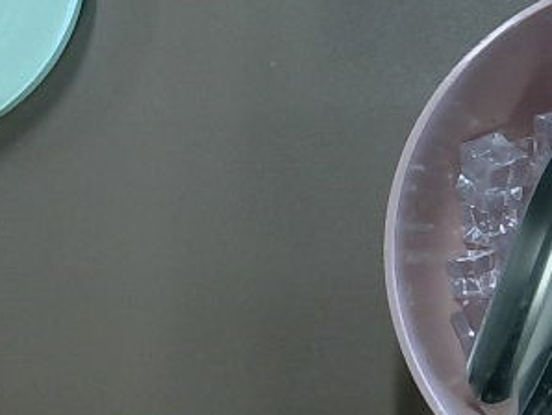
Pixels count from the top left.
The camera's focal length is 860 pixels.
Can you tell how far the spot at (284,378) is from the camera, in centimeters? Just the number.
40.0

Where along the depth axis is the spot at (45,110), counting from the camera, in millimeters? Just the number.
450

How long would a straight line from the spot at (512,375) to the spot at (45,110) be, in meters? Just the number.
0.271

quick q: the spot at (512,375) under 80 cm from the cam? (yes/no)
Yes

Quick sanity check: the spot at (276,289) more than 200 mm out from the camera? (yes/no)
Yes

